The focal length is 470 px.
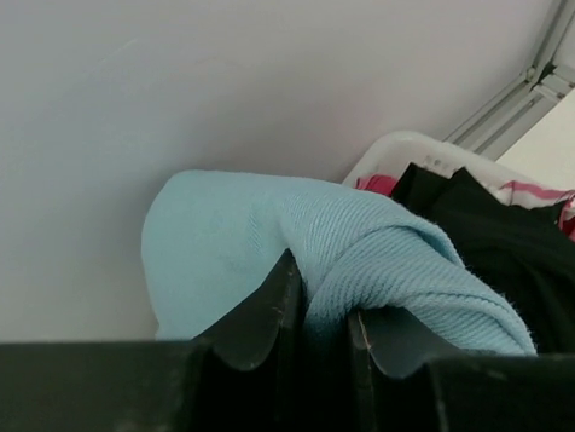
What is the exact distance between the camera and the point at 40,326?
13.43 inches

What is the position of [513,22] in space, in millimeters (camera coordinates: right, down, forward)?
(270, -231, 535)

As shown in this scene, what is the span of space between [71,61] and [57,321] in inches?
8.02

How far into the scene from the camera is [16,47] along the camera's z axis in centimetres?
20.4

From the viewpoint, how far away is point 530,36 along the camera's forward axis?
601mm

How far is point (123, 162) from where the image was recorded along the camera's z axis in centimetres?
28.7

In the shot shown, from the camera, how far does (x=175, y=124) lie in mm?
293

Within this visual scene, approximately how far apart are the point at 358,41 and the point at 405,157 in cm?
17.5

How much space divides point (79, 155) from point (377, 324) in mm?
225

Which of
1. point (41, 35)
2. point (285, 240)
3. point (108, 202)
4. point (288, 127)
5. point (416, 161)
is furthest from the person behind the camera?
point (416, 161)

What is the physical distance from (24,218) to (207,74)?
12.9 cm

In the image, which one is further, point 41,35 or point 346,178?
point 346,178

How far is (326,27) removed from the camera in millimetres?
322

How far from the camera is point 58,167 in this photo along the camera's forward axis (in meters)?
0.26

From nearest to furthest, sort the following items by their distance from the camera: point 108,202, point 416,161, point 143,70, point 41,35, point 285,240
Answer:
point 285,240, point 41,35, point 143,70, point 108,202, point 416,161

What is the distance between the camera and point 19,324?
326mm

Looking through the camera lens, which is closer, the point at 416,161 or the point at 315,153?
the point at 315,153

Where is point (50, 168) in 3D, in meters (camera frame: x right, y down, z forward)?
(-0.125, -0.025, 0.256)

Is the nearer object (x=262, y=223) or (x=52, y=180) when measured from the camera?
(x=262, y=223)

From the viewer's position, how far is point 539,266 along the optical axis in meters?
0.32

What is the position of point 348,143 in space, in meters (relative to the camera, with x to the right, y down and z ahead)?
(0.060, -0.072, 0.461)

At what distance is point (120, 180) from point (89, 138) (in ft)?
0.14

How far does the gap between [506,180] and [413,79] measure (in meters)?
0.14
